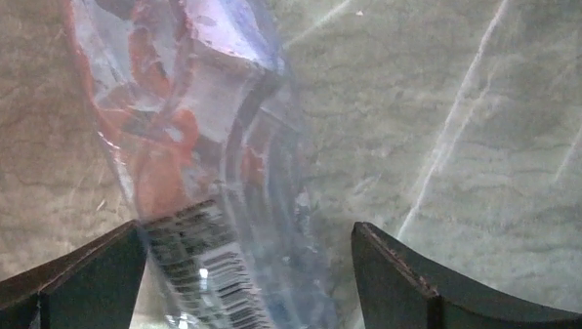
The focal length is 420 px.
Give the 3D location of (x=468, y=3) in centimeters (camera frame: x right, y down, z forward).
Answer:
(6.5, -5.9, 16.0)

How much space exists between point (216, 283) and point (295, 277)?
2.7 cm

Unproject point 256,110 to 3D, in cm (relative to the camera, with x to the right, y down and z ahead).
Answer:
(-1.0, -1.5, 12.2)

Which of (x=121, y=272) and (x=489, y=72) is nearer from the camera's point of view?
(x=121, y=272)

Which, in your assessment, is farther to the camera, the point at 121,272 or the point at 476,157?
the point at 476,157

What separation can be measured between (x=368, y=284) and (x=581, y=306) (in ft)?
0.28

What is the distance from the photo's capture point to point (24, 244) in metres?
0.15

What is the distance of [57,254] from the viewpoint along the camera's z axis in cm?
15.4

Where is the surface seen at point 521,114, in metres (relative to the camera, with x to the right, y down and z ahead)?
(0.083, -0.018, 0.158)

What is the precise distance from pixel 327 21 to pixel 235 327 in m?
0.11

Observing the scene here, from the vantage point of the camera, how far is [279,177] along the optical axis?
5.21 inches

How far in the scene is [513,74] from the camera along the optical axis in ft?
0.52

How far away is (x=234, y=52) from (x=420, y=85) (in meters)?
0.07

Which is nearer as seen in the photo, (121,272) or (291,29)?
(121,272)

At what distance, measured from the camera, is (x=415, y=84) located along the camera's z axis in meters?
0.16

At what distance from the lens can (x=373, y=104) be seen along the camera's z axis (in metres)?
0.16

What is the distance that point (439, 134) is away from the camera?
0.16 metres

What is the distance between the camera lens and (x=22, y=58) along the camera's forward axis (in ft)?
0.52

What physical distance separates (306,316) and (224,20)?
9.4 cm

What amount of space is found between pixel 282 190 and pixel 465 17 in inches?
3.72

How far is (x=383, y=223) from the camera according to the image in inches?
6.13
